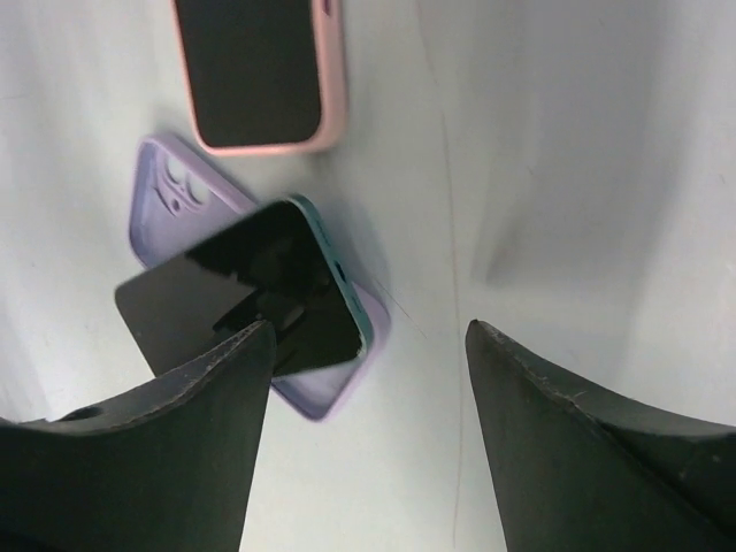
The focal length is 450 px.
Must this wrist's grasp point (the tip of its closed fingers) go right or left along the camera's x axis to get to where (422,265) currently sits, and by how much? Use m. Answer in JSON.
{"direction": "right", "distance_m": 0.020}

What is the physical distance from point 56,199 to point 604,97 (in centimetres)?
32.0

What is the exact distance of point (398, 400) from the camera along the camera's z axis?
19.5 centimetres

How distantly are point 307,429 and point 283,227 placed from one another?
114 mm

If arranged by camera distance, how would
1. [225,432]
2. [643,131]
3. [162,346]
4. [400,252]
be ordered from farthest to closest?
[162,346] → [400,252] → [643,131] → [225,432]

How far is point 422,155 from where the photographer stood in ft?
0.510

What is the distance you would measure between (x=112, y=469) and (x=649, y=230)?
13.8 centimetres

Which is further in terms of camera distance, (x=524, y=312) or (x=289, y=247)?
(x=289, y=247)

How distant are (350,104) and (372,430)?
14.1cm

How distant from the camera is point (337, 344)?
0.178m

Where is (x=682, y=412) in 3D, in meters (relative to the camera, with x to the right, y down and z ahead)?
(0.096, 0.041, 0.137)

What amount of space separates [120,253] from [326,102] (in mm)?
186

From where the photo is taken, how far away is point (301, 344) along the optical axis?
187 mm

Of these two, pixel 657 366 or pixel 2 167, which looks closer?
pixel 657 366

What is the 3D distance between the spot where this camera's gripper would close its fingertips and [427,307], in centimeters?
3.3

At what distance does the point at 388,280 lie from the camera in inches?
7.02

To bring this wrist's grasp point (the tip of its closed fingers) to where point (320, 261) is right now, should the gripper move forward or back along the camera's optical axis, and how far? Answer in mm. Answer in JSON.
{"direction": "forward", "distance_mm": 21}

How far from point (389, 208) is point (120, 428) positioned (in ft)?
0.403

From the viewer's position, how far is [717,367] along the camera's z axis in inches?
5.08

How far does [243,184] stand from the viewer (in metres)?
0.202

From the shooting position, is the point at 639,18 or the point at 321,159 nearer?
the point at 639,18

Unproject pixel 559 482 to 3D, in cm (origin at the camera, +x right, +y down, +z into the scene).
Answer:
(3.1, 3.4, 7.5)

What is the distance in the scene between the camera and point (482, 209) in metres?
0.151

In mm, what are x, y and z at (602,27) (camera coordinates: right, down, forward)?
(61, -67, 119)

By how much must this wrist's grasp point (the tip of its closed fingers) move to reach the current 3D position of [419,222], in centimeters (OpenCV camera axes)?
(1.8, -3.7, 1.5)

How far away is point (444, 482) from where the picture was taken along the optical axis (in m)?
0.195

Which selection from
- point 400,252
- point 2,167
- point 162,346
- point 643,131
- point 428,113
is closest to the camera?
point 643,131
